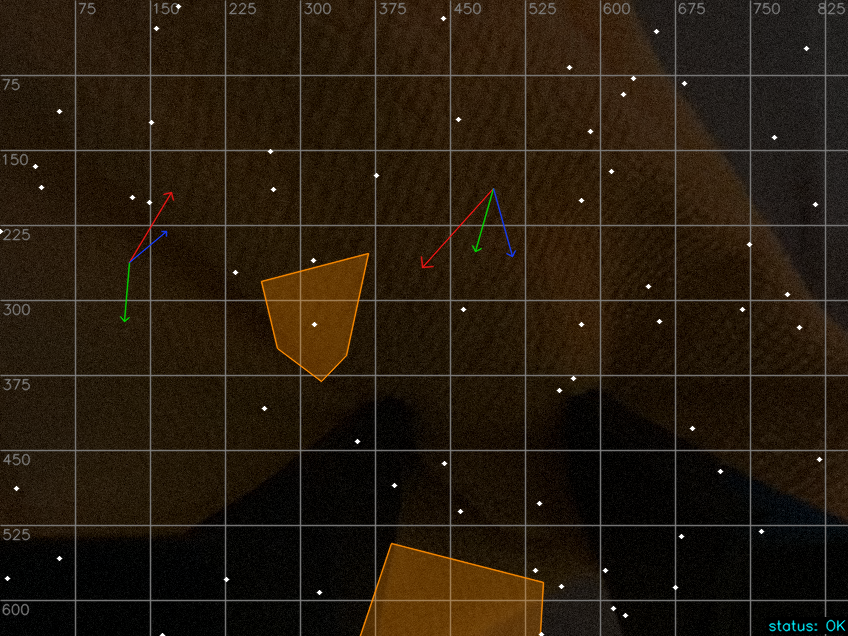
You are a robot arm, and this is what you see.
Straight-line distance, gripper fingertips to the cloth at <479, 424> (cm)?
The cloth at <479, 424> is 1.0 centimeters away.
